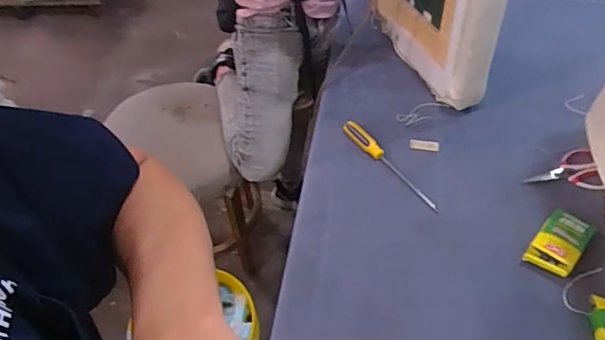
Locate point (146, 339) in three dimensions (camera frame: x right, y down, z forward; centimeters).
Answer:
(-8.6, 9.3, 27.4)

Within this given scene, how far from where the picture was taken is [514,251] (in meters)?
0.888

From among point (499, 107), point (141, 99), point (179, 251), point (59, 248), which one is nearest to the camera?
point (59, 248)

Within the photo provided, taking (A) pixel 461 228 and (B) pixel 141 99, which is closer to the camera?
(A) pixel 461 228

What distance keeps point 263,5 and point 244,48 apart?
126mm

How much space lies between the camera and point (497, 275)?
87.1 cm

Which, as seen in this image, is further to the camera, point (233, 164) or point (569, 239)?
point (233, 164)

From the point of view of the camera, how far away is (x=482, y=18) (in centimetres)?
104.9

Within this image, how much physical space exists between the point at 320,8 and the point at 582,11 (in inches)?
33.38

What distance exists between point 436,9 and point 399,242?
1.975 feet

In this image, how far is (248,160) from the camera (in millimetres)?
1259

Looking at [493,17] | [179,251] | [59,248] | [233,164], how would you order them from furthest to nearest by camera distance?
1. [233,164]
2. [493,17]
3. [179,251]
4. [59,248]

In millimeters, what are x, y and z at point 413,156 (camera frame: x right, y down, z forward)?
(243, -30, 1087)

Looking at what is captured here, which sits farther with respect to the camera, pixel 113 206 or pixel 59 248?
pixel 113 206

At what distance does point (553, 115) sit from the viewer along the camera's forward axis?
114.7 cm

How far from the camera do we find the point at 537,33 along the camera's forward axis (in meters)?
1.435

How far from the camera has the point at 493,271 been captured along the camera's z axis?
87.6cm

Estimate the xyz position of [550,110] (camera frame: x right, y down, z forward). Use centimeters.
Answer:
(57.8, -13.9, 115.7)

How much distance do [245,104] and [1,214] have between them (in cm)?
100.0

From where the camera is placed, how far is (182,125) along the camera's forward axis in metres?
1.469

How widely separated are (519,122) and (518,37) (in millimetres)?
403

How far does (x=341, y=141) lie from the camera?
1113mm

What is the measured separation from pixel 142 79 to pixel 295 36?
1669 millimetres
